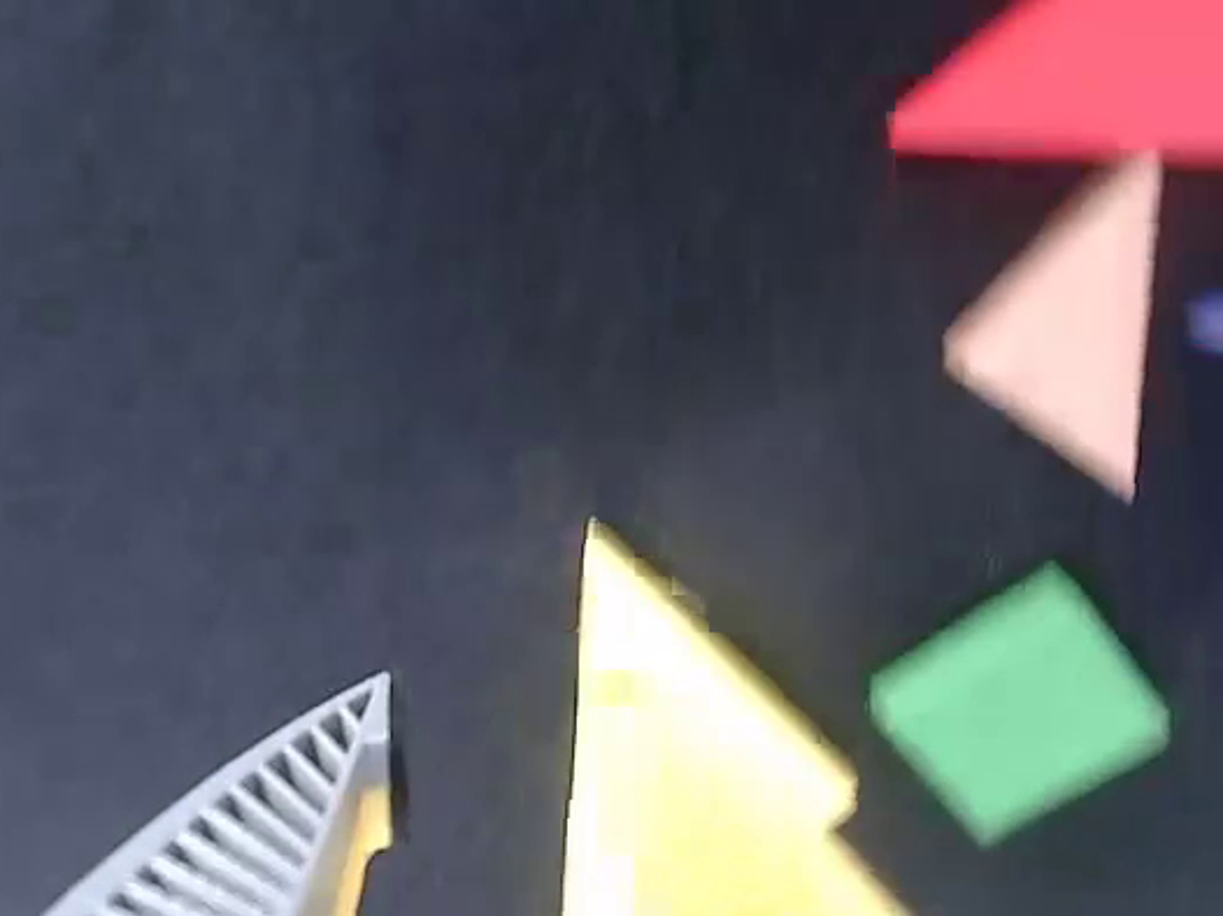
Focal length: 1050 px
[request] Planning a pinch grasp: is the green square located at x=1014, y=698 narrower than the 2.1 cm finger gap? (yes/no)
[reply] no
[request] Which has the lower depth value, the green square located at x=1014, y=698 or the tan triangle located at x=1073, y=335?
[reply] the tan triangle
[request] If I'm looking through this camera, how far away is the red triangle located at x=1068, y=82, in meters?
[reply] 0.138 m
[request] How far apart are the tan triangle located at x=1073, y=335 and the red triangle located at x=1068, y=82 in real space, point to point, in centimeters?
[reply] 3.5 cm
